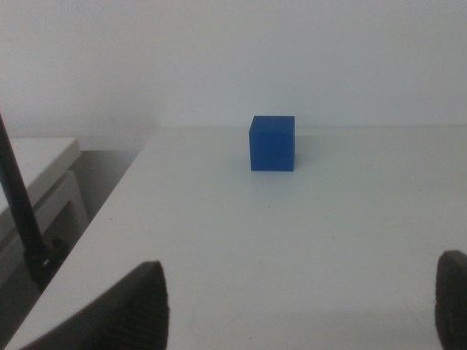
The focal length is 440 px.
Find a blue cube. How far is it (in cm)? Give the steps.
Location: (273, 130)
Edge pixels: (272, 116), (272, 170)
Span in the image = 170 - 116 = 54 px
Actual span ~ 6.6 cm
Distance = focal length * actual span / span in the image = 440 * 6.6 / 54 = 53.8 cm
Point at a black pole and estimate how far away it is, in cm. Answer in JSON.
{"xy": [42, 258], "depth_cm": 46.1}
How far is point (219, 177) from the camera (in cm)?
52.7
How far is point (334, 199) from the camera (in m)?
0.479
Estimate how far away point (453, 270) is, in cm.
10.5
